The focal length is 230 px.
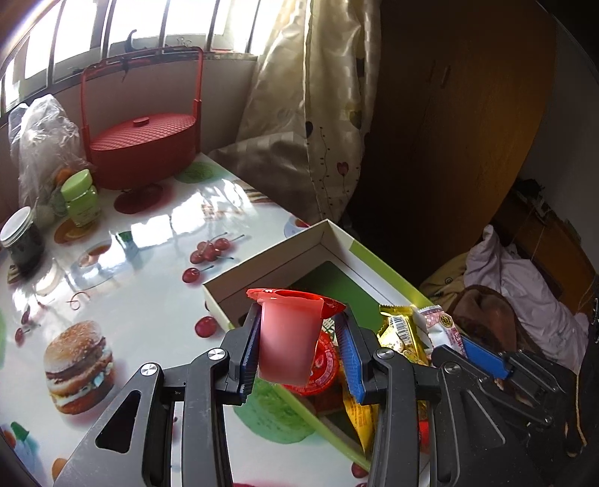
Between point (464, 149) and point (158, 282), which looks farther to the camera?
point (464, 149)

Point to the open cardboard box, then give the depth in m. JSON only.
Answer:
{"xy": [262, 268], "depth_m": 0.209}

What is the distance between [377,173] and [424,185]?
0.19 meters

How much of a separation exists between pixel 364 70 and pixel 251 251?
55.6 cm

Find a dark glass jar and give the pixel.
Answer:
[21, 239]

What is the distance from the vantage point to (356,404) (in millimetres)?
124

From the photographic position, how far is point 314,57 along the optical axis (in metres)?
0.43

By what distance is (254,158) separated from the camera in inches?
21.72

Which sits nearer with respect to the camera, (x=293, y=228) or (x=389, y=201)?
(x=293, y=228)

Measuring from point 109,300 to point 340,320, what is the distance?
210 millimetres

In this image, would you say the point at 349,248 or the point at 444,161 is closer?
the point at 349,248

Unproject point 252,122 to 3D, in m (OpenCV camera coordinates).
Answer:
(-0.131, -0.374, 0.585)

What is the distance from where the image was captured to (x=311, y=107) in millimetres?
498

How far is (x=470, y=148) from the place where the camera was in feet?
1.82

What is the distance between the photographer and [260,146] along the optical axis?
1.792 feet

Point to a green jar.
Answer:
[80, 198]

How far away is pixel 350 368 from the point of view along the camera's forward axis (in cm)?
8.2

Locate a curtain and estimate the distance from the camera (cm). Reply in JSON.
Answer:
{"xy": [330, 112], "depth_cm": 51.6}

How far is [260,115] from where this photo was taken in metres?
0.58

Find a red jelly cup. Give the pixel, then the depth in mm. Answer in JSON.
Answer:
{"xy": [290, 336], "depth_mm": 93}

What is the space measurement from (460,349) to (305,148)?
21.72 inches

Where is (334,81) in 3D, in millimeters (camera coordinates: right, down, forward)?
(95, -439, 472)

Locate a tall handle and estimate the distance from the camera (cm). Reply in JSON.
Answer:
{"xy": [198, 115], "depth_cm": 35.2}
